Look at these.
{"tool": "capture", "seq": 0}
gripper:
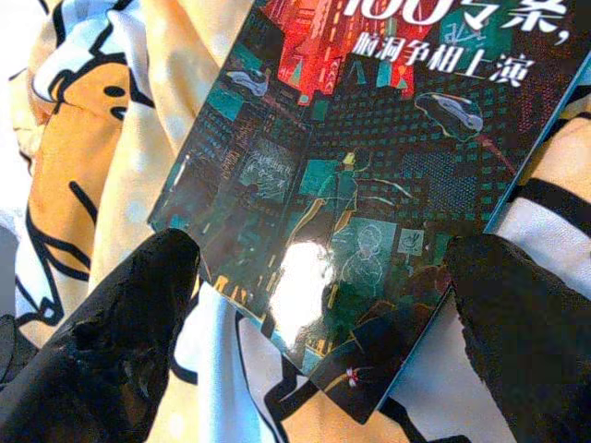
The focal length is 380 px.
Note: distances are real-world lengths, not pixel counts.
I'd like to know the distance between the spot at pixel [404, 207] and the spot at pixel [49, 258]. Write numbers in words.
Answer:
Twenty-three centimetres
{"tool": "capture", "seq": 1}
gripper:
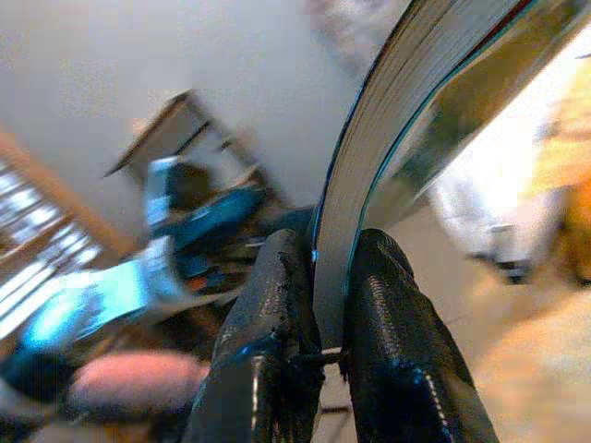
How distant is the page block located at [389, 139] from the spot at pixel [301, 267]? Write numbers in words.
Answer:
Three centimetres
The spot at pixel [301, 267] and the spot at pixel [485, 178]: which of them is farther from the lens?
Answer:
The spot at pixel [485, 178]
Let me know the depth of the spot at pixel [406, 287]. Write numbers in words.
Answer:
Seven centimetres
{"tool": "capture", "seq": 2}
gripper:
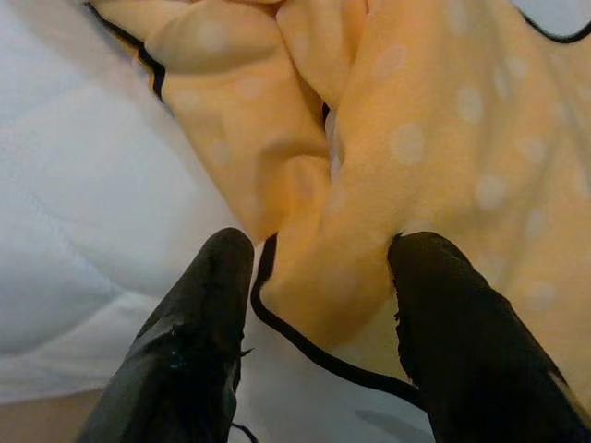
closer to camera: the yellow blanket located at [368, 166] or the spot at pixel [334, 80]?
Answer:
The yellow blanket located at [368, 166]
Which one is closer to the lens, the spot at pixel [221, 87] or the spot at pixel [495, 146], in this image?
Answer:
The spot at pixel [495, 146]
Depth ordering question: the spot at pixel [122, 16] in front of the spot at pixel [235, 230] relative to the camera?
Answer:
No
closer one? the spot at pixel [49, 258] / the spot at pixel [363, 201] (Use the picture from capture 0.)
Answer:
The spot at pixel [363, 201]
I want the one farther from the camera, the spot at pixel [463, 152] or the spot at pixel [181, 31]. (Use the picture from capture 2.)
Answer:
The spot at pixel [181, 31]
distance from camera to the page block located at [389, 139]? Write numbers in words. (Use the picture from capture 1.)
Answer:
Six centimetres
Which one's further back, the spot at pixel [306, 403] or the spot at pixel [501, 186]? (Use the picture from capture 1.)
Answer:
The spot at pixel [501, 186]
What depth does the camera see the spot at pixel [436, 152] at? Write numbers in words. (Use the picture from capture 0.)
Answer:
Eleven centimetres
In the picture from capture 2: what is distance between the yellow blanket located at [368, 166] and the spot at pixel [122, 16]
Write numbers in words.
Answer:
Fourteen centimetres
